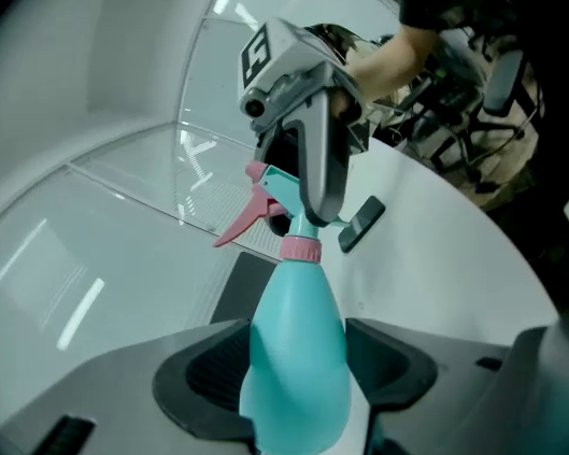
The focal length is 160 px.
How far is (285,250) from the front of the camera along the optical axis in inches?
3.91

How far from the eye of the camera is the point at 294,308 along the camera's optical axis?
0.254 feet

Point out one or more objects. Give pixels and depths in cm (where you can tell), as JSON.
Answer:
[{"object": "slim pink trigger", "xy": [240, 222]}, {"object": "pink collar", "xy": [299, 247], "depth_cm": 9.6}]

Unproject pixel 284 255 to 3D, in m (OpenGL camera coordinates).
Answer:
(0.000, -0.017, -0.097)

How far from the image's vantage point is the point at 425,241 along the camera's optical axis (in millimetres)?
196

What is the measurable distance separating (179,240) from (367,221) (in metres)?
0.704

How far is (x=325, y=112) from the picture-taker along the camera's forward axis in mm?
93

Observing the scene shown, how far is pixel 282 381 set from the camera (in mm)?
59

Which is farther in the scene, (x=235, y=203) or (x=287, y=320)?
(x=235, y=203)

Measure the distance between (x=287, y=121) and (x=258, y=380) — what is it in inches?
7.22

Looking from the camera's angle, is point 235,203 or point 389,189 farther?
point 235,203

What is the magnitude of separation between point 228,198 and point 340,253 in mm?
755

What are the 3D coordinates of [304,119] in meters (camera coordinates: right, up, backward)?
(0.014, 0.080, -0.108)

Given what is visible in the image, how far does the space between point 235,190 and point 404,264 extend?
3.287ft

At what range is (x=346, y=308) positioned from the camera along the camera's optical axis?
29.8 centimetres

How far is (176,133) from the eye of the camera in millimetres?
1340

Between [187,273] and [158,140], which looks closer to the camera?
[187,273]

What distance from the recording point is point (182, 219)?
70.1 centimetres
